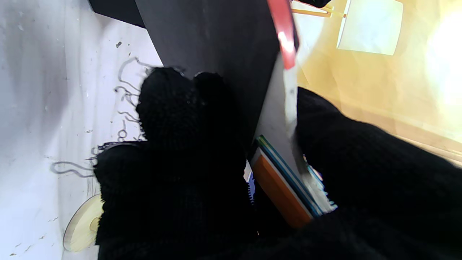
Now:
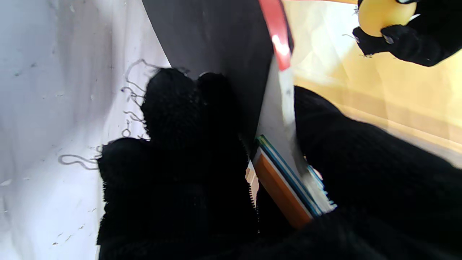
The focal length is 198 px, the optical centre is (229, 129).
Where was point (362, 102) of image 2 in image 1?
hidden
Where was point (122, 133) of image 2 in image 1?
[83, 142]
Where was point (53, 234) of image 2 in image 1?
[12, 244]
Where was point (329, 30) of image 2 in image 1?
hidden
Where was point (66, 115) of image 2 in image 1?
[19, 127]
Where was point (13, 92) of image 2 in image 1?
out of view
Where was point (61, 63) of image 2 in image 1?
[12, 77]
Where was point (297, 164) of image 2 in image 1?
on the gripper
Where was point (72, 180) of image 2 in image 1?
[29, 190]
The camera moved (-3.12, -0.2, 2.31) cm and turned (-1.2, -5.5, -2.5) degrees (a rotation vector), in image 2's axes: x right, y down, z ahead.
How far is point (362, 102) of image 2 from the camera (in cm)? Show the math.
Match in image 1: hidden, so can't triangulate
Depth by eye: about 50.9 cm
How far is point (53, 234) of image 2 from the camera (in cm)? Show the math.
Match in image 1: (12, 244)
Lens distortion: too large to triangulate
Depth by eye: about 20.6 cm
